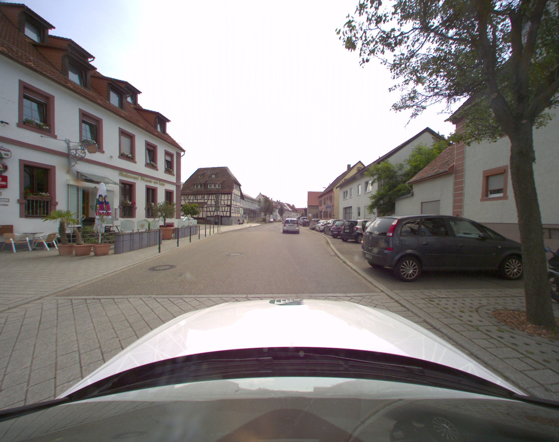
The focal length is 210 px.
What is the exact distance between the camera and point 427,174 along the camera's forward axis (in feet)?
45.6

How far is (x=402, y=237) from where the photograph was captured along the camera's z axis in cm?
507

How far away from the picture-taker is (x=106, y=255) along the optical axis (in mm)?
8163

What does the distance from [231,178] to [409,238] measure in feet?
140

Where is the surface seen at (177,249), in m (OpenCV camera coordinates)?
(-5.36, 1.47, 10.57)

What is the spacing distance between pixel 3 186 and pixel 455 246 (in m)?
15.9

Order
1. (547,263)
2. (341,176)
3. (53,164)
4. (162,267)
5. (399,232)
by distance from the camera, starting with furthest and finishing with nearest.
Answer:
(341,176)
(53,164)
(162,267)
(399,232)
(547,263)

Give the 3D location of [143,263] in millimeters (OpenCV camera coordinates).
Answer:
(-4795, 1484, 7189)

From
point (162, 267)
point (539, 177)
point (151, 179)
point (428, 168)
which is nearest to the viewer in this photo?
point (162, 267)

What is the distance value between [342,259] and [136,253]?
8.50 meters

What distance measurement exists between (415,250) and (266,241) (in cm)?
1019

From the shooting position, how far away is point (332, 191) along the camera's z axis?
4167 cm

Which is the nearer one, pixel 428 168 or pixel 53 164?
pixel 53 164

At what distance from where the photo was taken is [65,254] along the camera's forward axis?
7987 mm

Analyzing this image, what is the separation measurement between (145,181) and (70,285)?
12.9 meters

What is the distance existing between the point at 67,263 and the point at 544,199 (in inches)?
652

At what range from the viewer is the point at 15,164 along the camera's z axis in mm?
8779

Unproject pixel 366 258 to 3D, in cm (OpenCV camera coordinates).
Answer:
(236, 107, 595)

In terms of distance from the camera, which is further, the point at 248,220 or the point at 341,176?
the point at 248,220

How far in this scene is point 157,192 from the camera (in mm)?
17041

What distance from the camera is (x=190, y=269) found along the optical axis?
6296mm

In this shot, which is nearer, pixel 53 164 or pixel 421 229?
pixel 421 229

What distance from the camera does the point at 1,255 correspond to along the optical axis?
7.72 meters
